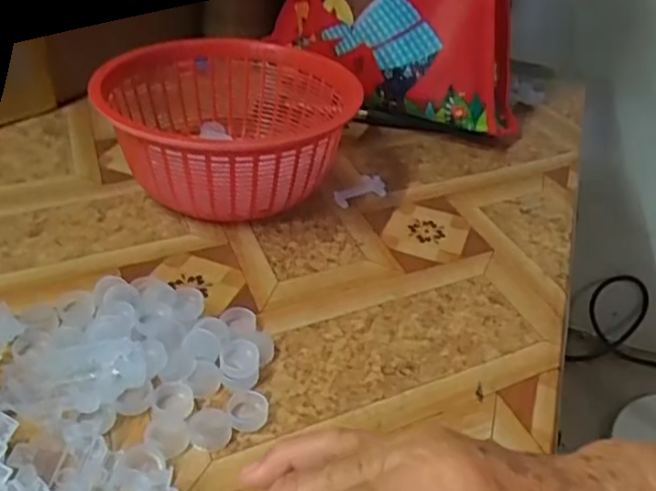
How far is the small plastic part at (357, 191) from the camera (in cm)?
50.9
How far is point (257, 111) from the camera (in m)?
0.463
